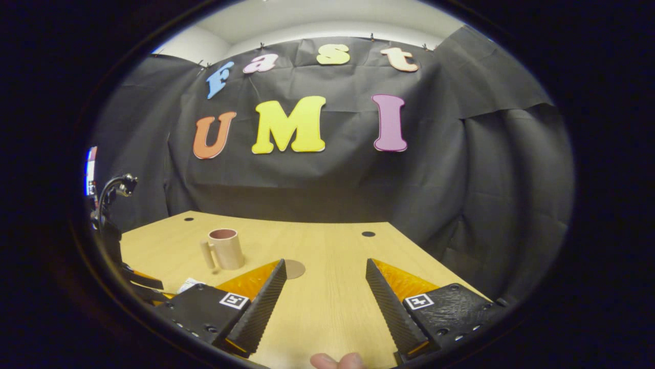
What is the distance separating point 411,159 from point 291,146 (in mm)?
537

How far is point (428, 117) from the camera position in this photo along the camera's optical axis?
63.5 cm

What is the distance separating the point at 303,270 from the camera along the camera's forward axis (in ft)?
1.203

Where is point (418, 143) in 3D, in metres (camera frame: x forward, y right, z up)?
(0.654, 0.414, 0.239)

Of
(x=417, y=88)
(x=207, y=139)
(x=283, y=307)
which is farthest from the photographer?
(x=207, y=139)

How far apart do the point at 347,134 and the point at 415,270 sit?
619mm

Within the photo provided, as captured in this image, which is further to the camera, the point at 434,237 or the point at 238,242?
the point at 434,237

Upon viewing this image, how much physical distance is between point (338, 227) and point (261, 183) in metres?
0.403

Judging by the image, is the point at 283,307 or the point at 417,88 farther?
the point at 417,88

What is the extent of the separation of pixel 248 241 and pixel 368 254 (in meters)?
0.401

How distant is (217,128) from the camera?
0.692 meters

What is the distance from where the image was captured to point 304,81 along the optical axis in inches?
26.35

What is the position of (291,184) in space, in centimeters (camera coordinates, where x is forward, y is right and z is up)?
(69.3, -16.1, 2.2)

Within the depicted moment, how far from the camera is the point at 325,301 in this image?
0.253 metres

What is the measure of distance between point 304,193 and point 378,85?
2.315 feet

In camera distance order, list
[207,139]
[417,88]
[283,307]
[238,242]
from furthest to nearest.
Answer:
[207,139], [417,88], [238,242], [283,307]

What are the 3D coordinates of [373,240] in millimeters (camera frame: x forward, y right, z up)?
(546, 160, -210)

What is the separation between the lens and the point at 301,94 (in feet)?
2.194

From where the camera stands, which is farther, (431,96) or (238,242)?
(431,96)

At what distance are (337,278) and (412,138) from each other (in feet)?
2.267

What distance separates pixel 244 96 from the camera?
688 mm

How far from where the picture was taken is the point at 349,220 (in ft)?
2.383

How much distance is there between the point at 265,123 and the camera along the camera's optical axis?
0.683 m
